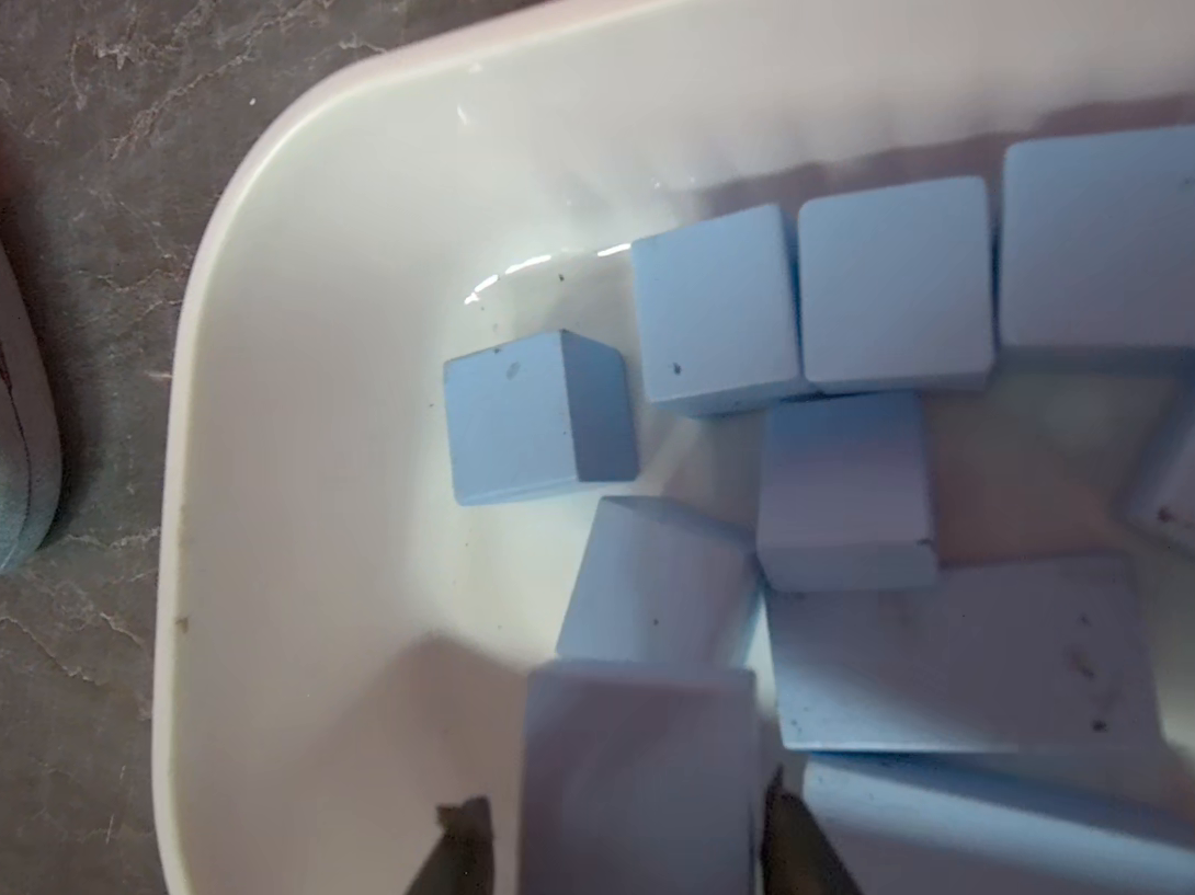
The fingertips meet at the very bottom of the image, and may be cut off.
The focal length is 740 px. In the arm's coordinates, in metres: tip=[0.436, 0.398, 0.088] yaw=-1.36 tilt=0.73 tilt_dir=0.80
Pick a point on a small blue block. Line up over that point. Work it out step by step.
Small blue block: pixel (534, 399)
Where the gripper would land: (624, 850)
Error right in the picture ~ -0.037 m
Error up in the picture ~ 0.062 m
Picture right, in the arm's axes = (cos(yaw), sin(yaw)) = (cos(-1.36), sin(-1.36)) = (0.209, -0.978)
Picture up, in the arm's axes = (-sin(yaw), cos(yaw)) = (0.978, 0.209)
Move = error right * picture right + error up * picture up = -0.037 * (0.209, -0.978) + 0.062 * (0.978, 0.209) = (0.053, 0.049) m
Target = tip + move = (0.436, 0.398) + (0.053, 0.049) = (0.489, 0.447) m
Distance to move = sqrt(0.053**2 + 0.049**2) = 0.072 m
Already lined up (within 0.02 m)? 0.072 >= 0.02, so no
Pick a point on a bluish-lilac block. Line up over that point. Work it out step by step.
Bluish-lilac block: pixel (848, 477)
Where the gripper would land: (624, 850)
Error right in the picture ~ 0.021 m
Error up in the picture ~ 0.047 m
Picture right, in the arm's axes = (cos(yaw), sin(yaw)) = (cos(-1.36), sin(-1.36)) = (0.209, -0.978)
Picture up, in the arm's axes = (-sin(yaw), cos(yaw)) = (0.978, 0.209)
Move = error right * picture right + error up * picture up = 0.021 * (0.209, -0.978) + 0.047 * (0.978, 0.209) = (0.050, -0.011) m
Target = tip + move = (0.436, 0.398) + (0.050, -0.011) = (0.486, 0.387) m
Distance to move = sqrt(0.050**2 + (-0.011)**2) = 0.051 m
Already lined up (within 0.02 m)? 0.051 >= 0.02, so no
